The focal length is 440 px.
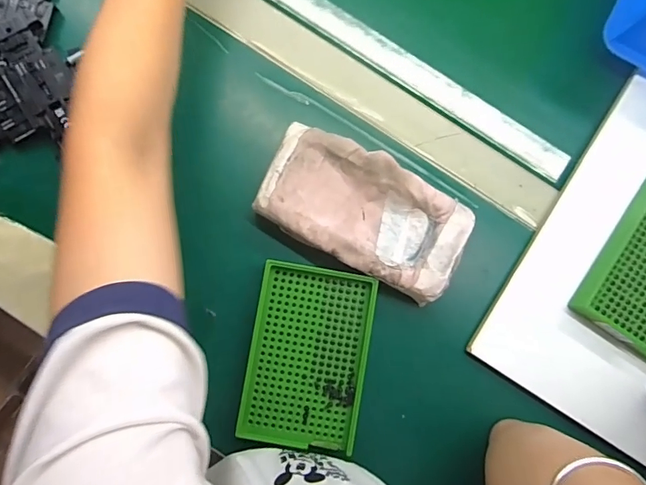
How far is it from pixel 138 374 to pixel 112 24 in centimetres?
21.1

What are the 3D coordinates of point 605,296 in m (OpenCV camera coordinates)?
(0.226, 0.043, 0.357)

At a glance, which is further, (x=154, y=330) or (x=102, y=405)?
(x=154, y=330)

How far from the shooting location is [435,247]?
344mm

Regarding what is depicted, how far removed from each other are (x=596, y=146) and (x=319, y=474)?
35.8cm

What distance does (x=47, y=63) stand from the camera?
0.354 metres

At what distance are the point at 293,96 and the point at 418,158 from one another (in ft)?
0.397

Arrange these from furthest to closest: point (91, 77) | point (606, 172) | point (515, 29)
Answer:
point (515, 29), point (606, 172), point (91, 77)

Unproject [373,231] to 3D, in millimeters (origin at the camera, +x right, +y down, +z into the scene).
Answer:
(42, -9, 363)

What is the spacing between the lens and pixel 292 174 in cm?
34.9

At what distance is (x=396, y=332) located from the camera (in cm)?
37.2

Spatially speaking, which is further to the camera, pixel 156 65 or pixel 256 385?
pixel 256 385

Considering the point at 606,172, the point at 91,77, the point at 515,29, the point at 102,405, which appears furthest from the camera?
the point at 515,29

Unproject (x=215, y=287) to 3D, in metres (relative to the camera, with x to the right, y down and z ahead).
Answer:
(-0.091, 0.038, 0.371)

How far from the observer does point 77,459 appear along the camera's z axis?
0.532ft

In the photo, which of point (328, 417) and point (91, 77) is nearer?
point (91, 77)

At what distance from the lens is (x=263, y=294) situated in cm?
34.7

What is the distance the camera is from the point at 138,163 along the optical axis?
25.7cm

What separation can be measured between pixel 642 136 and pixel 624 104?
0.033 metres

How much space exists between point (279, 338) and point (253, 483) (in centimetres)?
11.7

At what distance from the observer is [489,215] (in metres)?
0.380

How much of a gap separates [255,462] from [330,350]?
10.6 cm

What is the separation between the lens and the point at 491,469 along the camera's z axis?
0.317 meters
